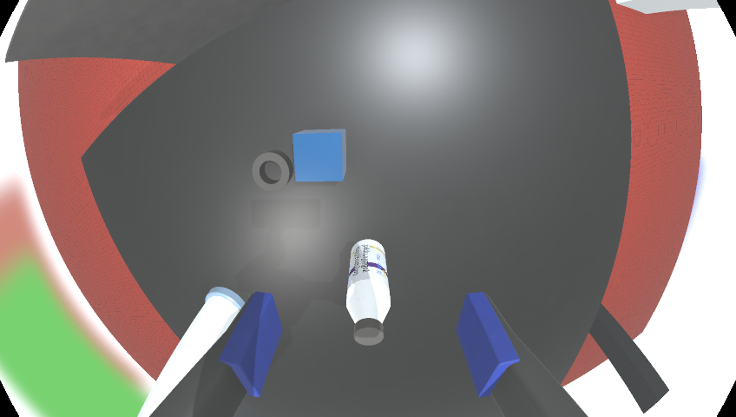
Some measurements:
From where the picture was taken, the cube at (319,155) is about 0.268 m away.
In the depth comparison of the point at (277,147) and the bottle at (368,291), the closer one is the bottle at (368,291).
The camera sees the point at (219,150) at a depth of 0.316 m.
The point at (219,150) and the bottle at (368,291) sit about 0.282 m from each other.
